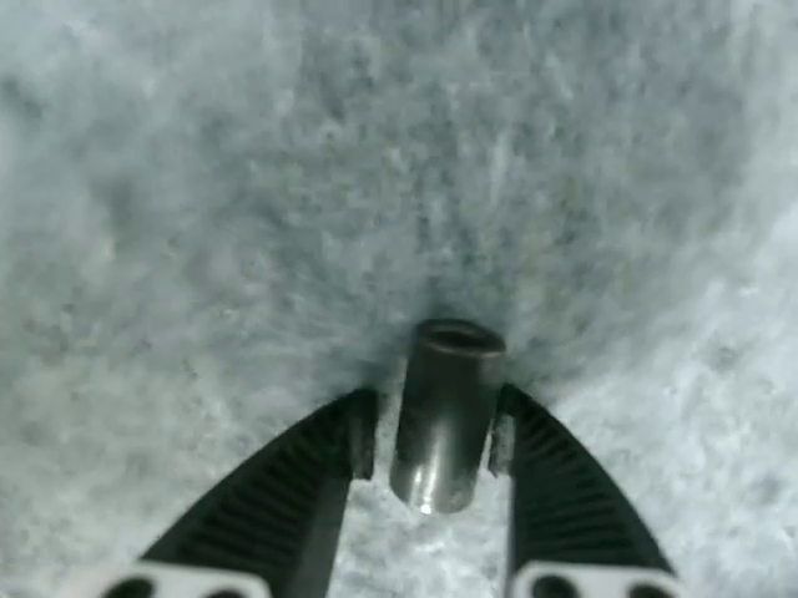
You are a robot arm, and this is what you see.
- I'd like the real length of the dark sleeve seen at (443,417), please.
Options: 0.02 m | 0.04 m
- 0.04 m
